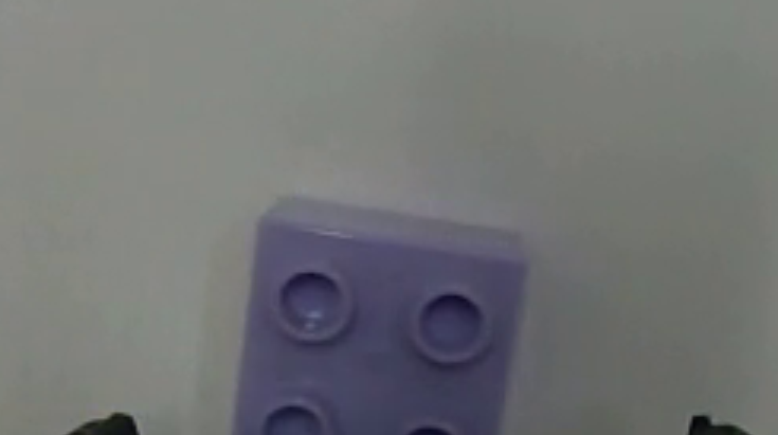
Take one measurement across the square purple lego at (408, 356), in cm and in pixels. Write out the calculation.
True size ≈ 3.1 cm
Edge pixels: (245, 332), (509, 372)
Size in the image = sqrt((509 - 245)^2 + (372 - 332)^2) = 267 px
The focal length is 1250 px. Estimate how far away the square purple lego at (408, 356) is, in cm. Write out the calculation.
Distance from the camera = focal length * true size / size in the image = 1250 * 3.1 / 267 = 14.5 cm
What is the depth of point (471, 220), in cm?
16.0
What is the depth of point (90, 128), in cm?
15.7
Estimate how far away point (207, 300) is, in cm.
16.2
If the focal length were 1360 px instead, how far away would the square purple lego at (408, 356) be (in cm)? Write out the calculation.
Distance from the camera = focal length * true size / size in the image = 1360 * 3.1 / 267 = 15.8 cm
